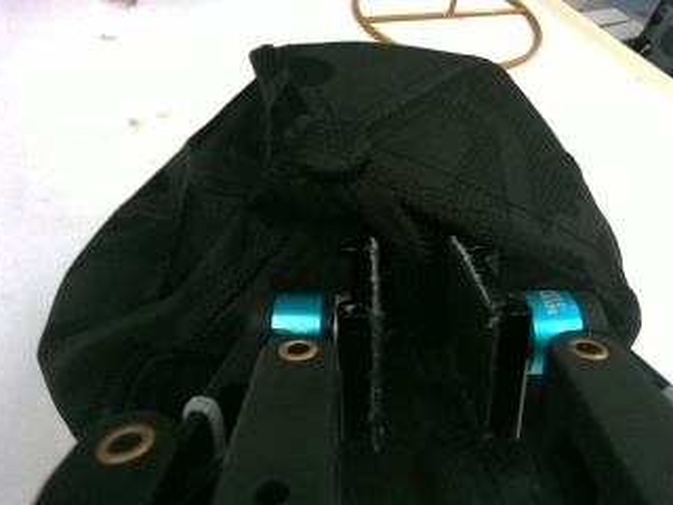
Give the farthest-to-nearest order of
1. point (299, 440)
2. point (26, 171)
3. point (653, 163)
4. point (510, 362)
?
point (653, 163), point (26, 171), point (510, 362), point (299, 440)

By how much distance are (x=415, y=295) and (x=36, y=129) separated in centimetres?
25.5

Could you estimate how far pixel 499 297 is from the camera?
7.9cm

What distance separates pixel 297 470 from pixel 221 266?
58 mm

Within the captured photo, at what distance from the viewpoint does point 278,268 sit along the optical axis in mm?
98

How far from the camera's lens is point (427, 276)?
0.094 metres

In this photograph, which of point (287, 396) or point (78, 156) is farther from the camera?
point (78, 156)

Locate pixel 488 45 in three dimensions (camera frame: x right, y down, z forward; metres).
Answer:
(0.120, -0.163, 0.351)

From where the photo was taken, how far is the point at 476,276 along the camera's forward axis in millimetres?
84

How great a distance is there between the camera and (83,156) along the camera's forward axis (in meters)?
0.248

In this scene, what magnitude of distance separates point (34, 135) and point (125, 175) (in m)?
0.060

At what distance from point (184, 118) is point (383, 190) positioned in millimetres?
217

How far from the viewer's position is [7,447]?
0.164m

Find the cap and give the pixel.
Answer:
(341, 211)

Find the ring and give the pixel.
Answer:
(446, 26)

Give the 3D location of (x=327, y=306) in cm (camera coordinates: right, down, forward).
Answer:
(-0.2, 1.0, 8.5)

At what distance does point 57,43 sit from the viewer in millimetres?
307

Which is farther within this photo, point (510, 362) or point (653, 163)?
point (653, 163)

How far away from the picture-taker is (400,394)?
98 millimetres
